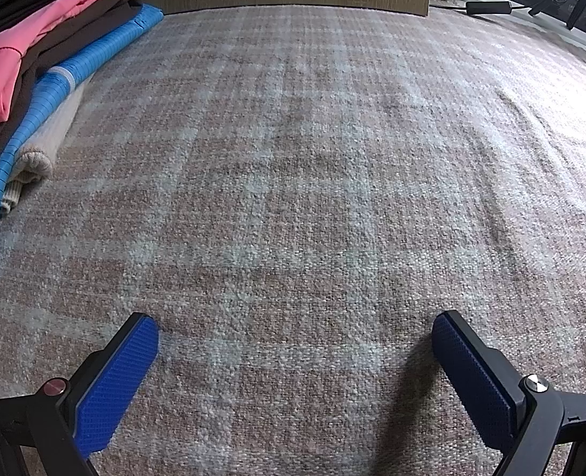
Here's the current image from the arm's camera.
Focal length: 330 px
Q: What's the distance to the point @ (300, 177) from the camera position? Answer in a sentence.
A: The point @ (300, 177) sits about 14.3 centimetres away.
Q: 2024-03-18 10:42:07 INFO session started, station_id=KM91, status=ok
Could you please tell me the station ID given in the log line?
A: The station ID is KM91.
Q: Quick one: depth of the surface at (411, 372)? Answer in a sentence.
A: It's 9.8 centimetres away.
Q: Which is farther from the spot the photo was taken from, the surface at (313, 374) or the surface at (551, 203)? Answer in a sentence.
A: That would be the surface at (551, 203).
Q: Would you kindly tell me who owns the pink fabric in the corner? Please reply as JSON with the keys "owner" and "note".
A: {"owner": null, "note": "The photo doesn't show who owns the pink fabric."}
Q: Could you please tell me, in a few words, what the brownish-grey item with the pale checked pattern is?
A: A plaid cloth.
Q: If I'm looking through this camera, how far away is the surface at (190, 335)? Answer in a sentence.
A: The camera is 10.6 centimetres from the surface at (190, 335).
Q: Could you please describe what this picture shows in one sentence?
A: A gripper with two blue-padded fingers is held over a plaid cloth surface, with some folded fabrics at the upper left.
